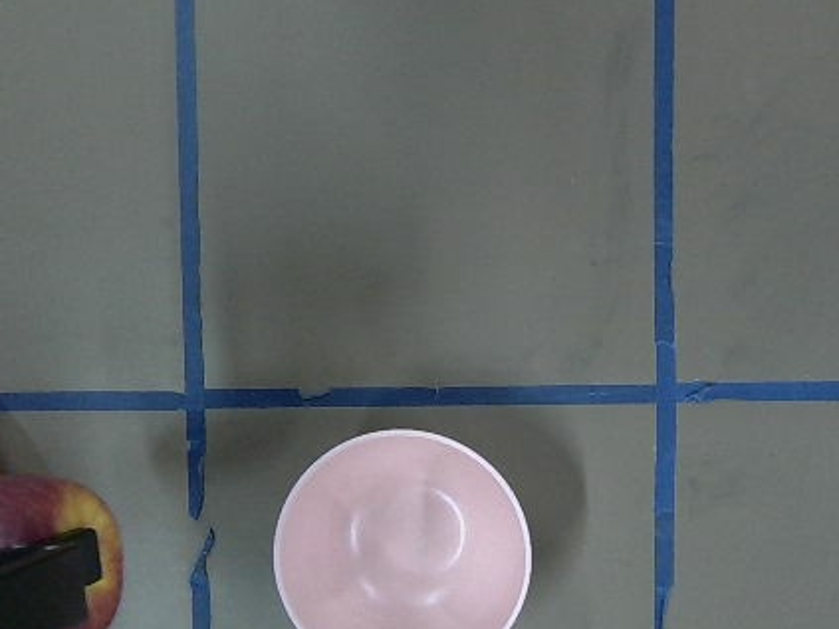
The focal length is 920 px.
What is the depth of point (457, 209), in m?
0.466
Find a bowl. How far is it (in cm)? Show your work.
Location: (401, 546)
Endpoints: (274, 556), (530, 556)
Size in the image = 530 − 274 = 256 px
Physical size ≈ 11.9 cm
Distance from the camera = focal length × physical size / size in the image = 920 × 11.9 / 256 = 42.8 cm
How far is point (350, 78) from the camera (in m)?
0.462
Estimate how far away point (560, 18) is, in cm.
45.8
